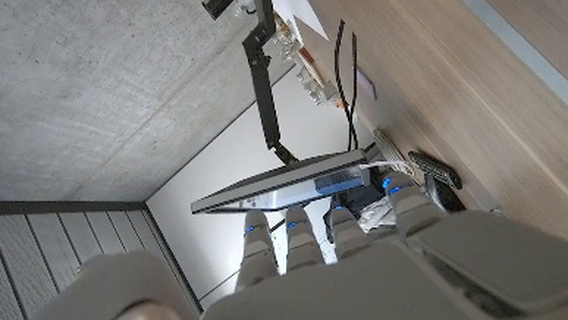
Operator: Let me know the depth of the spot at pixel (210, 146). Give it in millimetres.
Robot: 2473 millimetres
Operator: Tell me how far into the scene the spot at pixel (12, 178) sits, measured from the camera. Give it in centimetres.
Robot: 133.3 centimetres
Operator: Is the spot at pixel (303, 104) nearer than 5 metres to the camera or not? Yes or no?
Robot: yes
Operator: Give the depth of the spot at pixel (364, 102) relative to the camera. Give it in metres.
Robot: 0.975 metres
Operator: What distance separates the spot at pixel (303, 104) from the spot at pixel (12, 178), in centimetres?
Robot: 176.4 centimetres
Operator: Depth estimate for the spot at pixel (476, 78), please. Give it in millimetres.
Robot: 345 millimetres
